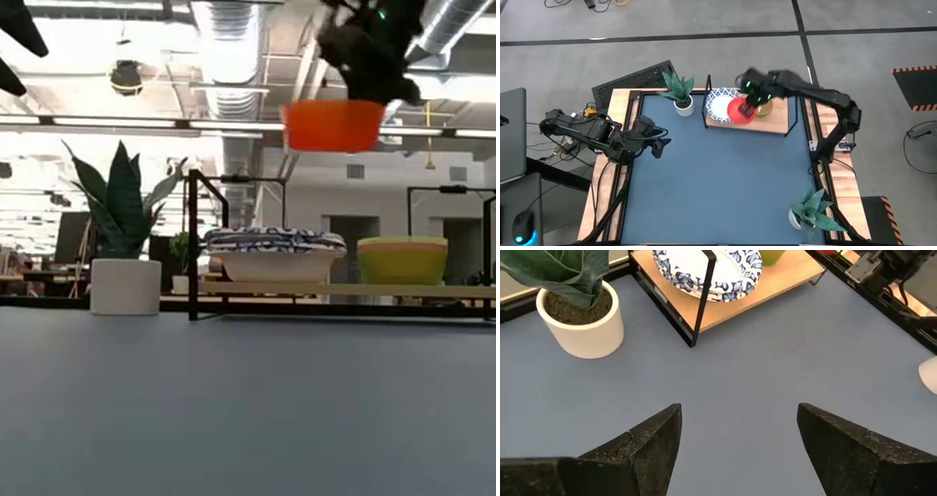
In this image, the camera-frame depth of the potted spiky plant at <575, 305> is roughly 275 millimetres.
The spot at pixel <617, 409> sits 315 millimetres from the camera.
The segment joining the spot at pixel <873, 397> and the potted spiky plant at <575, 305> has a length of 540 millimetres.
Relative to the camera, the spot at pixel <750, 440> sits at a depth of 350 millimetres.
